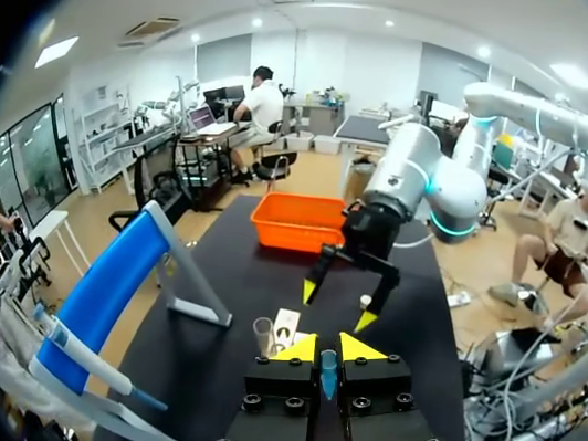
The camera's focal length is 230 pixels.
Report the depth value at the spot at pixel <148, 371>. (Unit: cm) 32.9 centimetres
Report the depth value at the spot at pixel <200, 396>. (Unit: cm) 30.4 centimetres
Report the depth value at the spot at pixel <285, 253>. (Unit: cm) 60.8 centimetres
